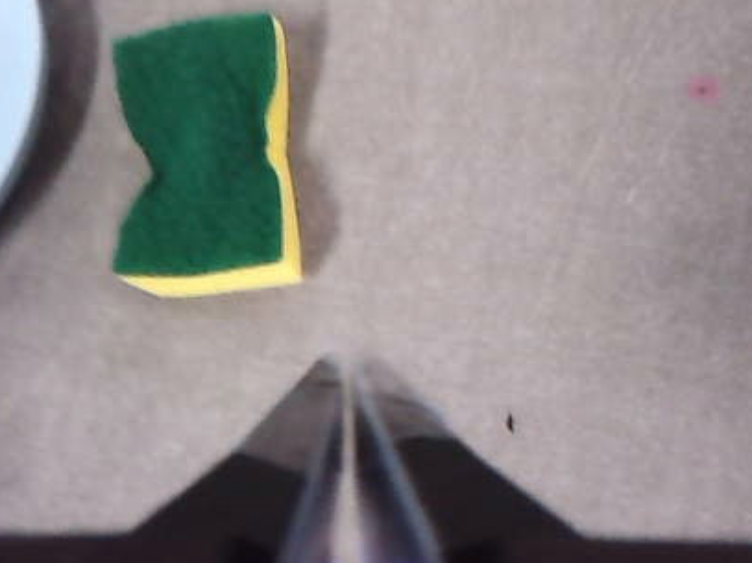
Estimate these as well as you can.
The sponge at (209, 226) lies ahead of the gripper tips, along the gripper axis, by 16 centimetres.
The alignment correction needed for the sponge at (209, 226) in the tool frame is 5 centimetres to the left and 4 centimetres down.
